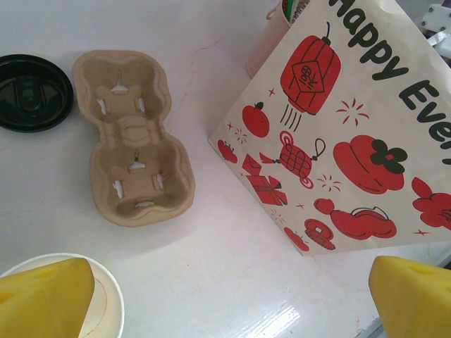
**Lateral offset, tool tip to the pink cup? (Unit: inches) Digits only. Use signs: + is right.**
2.4

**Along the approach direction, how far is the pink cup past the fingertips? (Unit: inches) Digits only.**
14.1

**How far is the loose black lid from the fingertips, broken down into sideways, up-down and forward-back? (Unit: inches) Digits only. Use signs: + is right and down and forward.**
[-8.9, -0.6, 9.9]

